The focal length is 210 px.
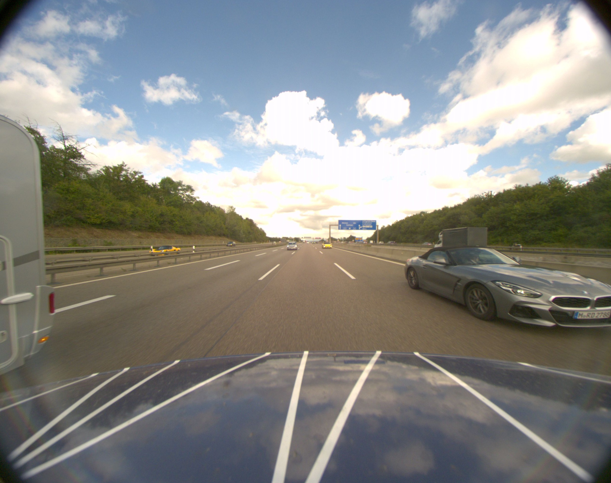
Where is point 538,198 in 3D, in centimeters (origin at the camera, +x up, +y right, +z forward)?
(1105, 5709, 5290)

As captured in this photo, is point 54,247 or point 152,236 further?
point 152,236

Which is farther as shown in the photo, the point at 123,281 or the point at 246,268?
the point at 246,268

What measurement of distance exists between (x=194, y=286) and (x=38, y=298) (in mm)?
6388

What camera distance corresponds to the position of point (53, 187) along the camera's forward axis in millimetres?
2368

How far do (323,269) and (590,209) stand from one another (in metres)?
58.5

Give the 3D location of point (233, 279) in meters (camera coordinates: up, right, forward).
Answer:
(-1.60, -3.31, 9.68)

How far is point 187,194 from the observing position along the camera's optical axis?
66.4m

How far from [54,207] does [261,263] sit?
1435cm

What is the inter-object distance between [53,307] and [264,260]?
55.4 ft

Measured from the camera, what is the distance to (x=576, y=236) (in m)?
39.9

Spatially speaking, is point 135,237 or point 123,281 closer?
point 123,281

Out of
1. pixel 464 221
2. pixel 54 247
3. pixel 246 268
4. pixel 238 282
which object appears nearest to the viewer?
pixel 54 247

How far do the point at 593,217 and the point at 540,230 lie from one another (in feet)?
27.8

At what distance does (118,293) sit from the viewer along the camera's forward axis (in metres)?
7.22

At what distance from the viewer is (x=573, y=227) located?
41.9 m

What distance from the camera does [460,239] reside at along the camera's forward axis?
2714 centimetres

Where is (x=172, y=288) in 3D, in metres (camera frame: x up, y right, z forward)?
(-1.68, -5.10, 8.14)

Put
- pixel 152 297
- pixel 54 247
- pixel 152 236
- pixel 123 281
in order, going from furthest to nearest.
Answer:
pixel 152 236 > pixel 123 281 > pixel 152 297 > pixel 54 247

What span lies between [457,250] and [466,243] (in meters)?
1.92

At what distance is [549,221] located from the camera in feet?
158

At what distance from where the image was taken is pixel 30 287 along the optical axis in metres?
2.15

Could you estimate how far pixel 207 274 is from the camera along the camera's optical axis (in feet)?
36.5
